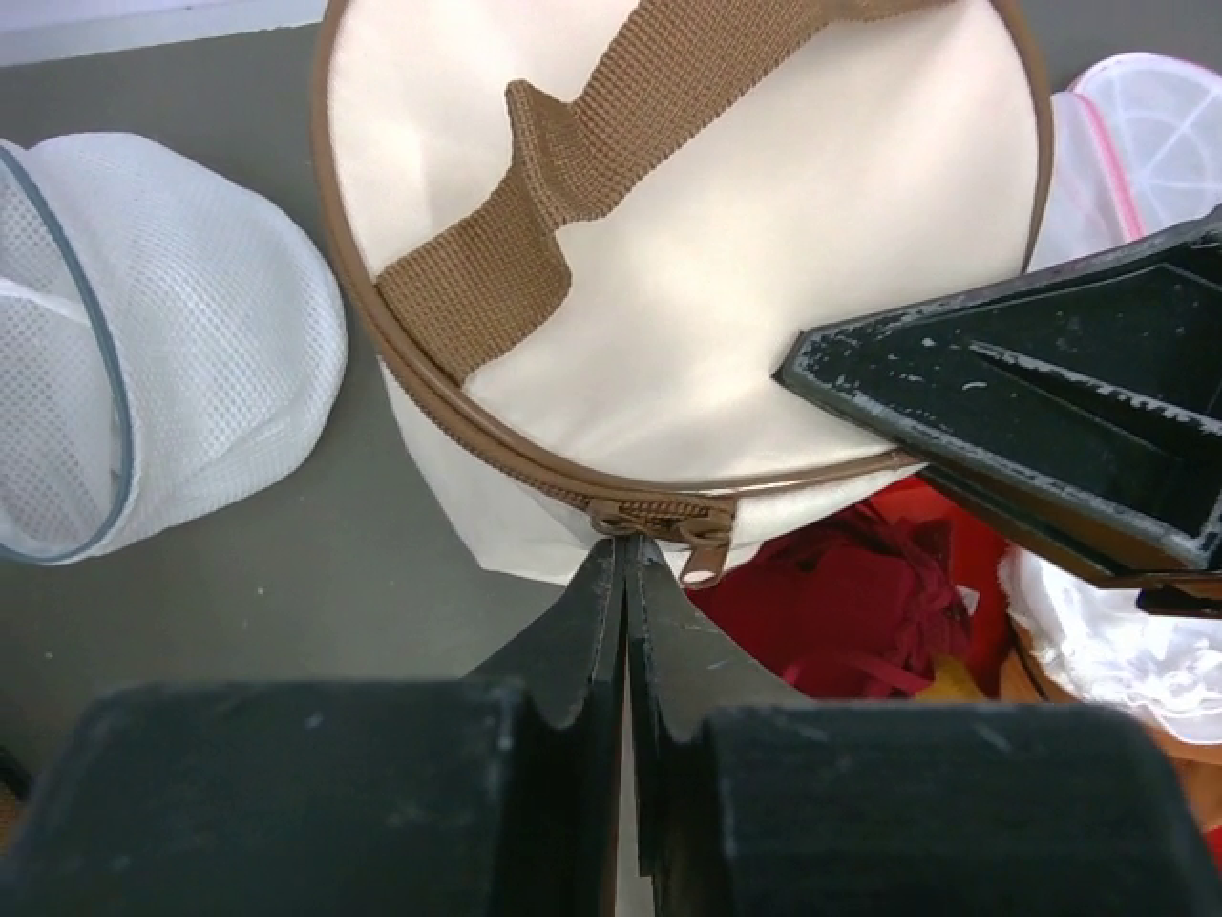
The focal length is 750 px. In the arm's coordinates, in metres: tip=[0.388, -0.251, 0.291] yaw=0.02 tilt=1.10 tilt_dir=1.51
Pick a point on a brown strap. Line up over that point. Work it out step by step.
Brown strap: at (573, 174)
Going straight down, the gripper lands at: (559, 604)
Gap right in the picture ≈ -0.014 m
Gap up in the picture ≈ 0.063 m
Picture right, in the arm's axes = (cos(yaw), sin(yaw)) = (cos(0.02), sin(0.02)) = (1.000, 0.020)
Picture up, in the arm's axes = (-sin(yaw), cos(yaw)) = (-0.020, 1.000)
Move = gap right * picture right + gap up * picture up = -0.014 * (1.000, 0.020) + 0.063 * (-0.020, 1.000) = (-0.015, 0.063) m
Goal = tip + move = (0.388, -0.251) + (-0.015, 0.063) = (0.373, -0.188) m
Distance to move = sqrt((-0.015)^2 + 0.063^2) = 0.065 m
Lined up before moving (within 0.02 m)? 0.065 >= 0.02, so no
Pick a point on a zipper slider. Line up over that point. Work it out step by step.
Zipper slider: at (705, 528)
Going straight down, the gripper lands at: (559, 604)
Gap right in the picture ≈ 0.016 m
Gap up in the picture ≈ 0.006 m
Picture right, in the arm's axes = (cos(yaw), sin(yaw)) = (cos(0.02), sin(0.02)) = (1.000, 0.020)
Picture up, in the arm's axes = (-sin(yaw), cos(yaw)) = (-0.020, 1.000)
Move = gap right * picture right + gap up * picture up = 0.016 * (1.000, 0.020) + 0.006 * (-0.020, 1.000) = (0.016, 0.006) m
Goal = tip + move = (0.388, -0.251) + (0.016, 0.006) = (0.404, -0.245) m
Distance to move = sqrt(0.016^2 + 0.006^2) = 0.017 m
Lined up before moving (within 0.02 m)? 0.017 < 0.02, so yes
